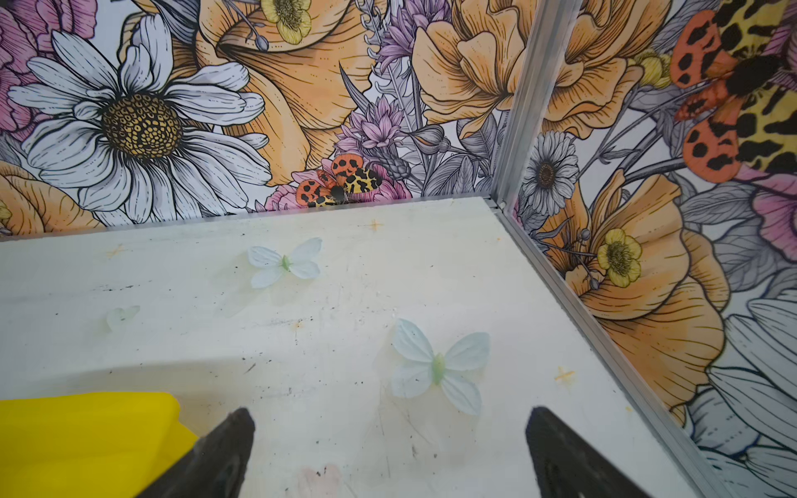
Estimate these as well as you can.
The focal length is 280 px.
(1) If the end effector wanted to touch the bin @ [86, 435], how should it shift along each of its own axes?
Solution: 0.208 meters left, 0.097 meters down, 0.060 meters forward
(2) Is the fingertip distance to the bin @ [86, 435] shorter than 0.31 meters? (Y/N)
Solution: Y
